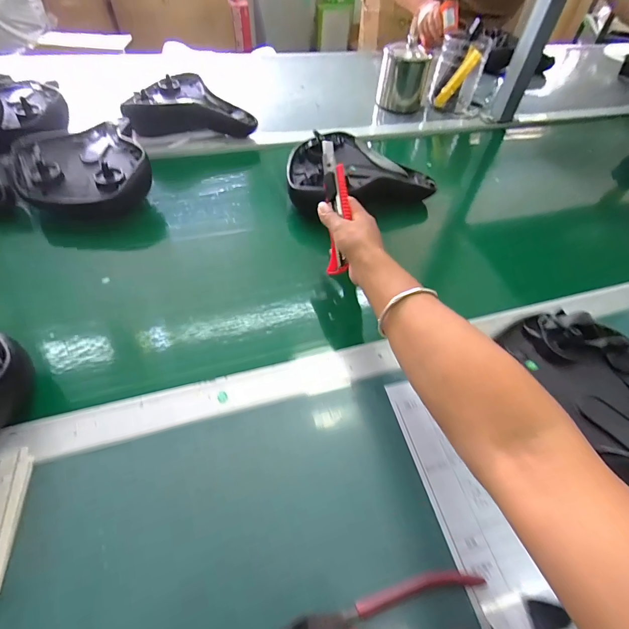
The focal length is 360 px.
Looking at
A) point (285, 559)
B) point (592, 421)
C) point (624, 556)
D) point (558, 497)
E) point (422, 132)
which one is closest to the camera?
point (624, 556)

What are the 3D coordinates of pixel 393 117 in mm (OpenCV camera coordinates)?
(199, -496, 903)

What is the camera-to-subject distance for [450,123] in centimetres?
92.4

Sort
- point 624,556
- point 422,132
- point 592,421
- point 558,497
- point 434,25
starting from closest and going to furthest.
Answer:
point 624,556, point 558,497, point 592,421, point 422,132, point 434,25

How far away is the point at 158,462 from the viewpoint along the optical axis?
1.237 ft

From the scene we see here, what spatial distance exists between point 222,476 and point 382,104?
0.90m

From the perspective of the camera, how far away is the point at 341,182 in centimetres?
44.6

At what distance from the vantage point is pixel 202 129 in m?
0.71

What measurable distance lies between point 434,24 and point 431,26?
0.035ft

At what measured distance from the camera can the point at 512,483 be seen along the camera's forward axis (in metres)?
0.21

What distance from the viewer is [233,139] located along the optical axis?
714mm

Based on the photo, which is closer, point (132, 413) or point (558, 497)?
point (558, 497)

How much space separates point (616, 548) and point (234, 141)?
771 millimetres

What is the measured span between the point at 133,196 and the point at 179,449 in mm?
391

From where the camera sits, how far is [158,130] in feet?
2.31

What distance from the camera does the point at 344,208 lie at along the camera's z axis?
1.457ft

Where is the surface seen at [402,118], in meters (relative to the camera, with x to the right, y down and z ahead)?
(0.221, -0.495, 0.904)

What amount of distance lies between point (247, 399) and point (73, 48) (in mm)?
2326

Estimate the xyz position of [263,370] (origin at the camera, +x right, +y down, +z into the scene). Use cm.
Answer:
(-5.6, 6.1, 39.5)

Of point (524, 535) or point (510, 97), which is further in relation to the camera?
point (510, 97)

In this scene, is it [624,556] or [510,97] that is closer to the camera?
[624,556]

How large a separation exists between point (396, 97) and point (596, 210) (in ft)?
2.24

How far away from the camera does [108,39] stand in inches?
71.91
